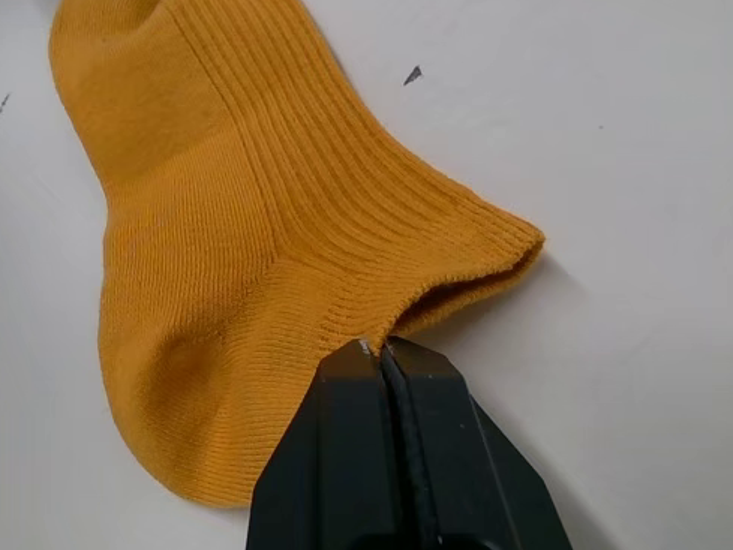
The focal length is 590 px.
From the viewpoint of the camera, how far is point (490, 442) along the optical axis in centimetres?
6.7

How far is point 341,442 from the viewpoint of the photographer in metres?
0.065

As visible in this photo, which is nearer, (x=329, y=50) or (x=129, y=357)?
(x=129, y=357)

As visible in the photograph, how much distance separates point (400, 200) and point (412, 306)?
0.025 metres

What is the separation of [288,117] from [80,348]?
0.259 ft

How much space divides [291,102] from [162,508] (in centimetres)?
9.8

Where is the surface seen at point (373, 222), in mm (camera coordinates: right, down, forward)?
(1, -11, 122)

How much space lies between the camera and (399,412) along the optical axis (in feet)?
0.233

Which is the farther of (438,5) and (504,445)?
(438,5)

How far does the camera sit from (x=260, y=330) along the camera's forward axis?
4.66 inches

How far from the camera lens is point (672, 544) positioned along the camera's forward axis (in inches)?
3.69

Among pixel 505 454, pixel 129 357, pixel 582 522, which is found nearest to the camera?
pixel 505 454

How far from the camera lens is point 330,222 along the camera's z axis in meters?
0.124

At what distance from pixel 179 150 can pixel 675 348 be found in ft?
0.399

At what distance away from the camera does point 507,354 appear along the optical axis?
0.358 feet

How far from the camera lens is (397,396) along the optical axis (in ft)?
0.242

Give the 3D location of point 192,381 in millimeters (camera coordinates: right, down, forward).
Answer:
(-36, 22, 118)

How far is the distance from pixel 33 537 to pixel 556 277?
0.128 metres

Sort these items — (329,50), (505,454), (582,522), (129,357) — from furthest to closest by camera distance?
(329,50), (129,357), (582,522), (505,454)

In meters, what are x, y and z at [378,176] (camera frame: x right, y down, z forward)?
(0.002, -0.021, 0.126)

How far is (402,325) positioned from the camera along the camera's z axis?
106mm

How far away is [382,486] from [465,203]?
6.8cm

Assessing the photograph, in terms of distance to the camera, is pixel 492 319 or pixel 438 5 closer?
pixel 492 319
